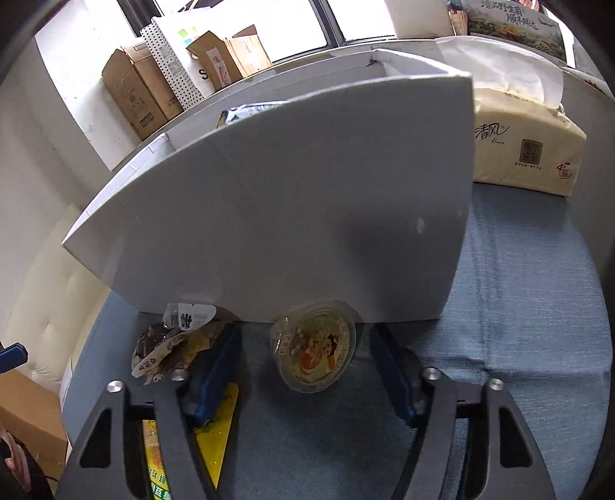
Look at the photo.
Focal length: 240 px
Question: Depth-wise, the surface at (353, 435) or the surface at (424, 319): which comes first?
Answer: The surface at (353, 435).

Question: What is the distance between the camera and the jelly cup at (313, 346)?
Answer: Around 10.5 centimeters.

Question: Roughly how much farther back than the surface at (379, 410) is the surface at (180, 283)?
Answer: Around 2.8 centimeters.

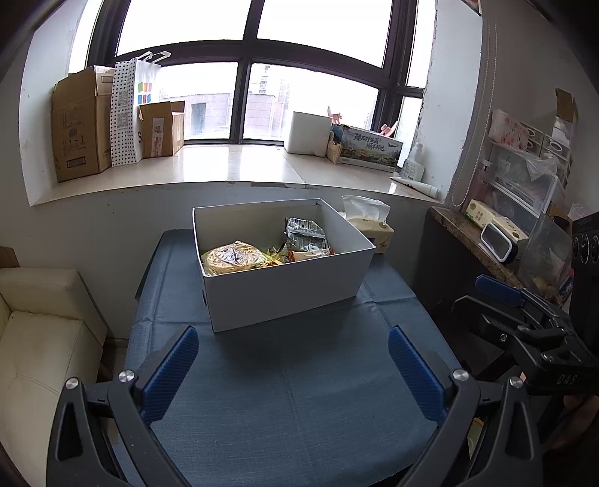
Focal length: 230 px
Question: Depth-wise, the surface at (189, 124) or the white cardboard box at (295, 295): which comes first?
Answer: The white cardboard box at (295, 295).

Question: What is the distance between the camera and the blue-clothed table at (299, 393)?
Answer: Around 28.1 centimeters.

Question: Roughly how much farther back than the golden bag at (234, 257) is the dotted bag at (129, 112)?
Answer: Around 14.0 centimeters.

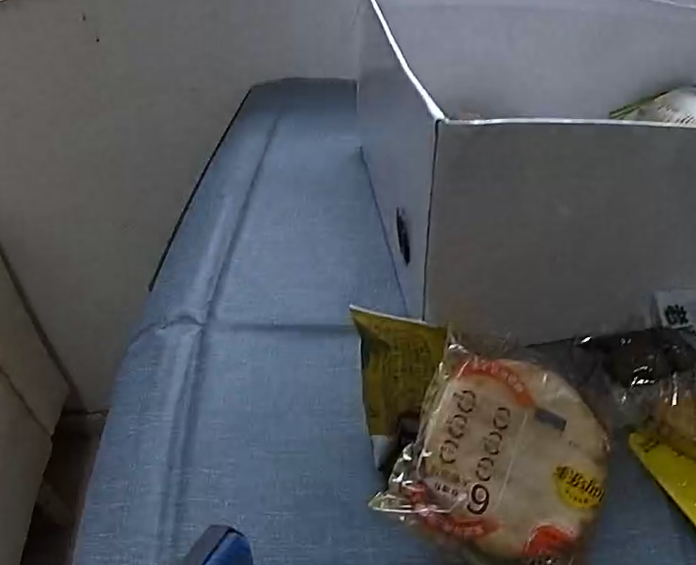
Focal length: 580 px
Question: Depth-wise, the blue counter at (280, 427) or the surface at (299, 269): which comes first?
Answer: The blue counter at (280, 427).

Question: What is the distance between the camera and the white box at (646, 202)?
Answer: Around 20.7 centimeters.

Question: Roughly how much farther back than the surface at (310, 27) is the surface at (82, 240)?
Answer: Around 17.7 centimeters.

